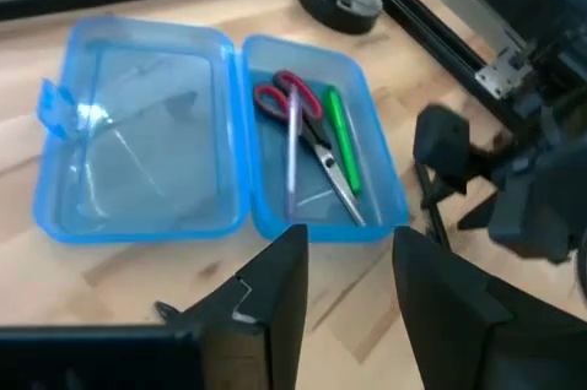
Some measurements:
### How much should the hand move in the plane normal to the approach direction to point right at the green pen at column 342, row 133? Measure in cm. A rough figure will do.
Right: 2 centimetres; down: 5 centimetres

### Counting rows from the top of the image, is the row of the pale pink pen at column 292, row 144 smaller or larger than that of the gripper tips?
Smaller

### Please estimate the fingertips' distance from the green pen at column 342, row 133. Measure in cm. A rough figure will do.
32 centimetres

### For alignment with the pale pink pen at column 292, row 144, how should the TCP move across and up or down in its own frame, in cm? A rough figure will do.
Left: 3 centimetres; down: 5 centimetres

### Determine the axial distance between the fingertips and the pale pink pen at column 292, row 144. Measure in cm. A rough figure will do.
26 centimetres

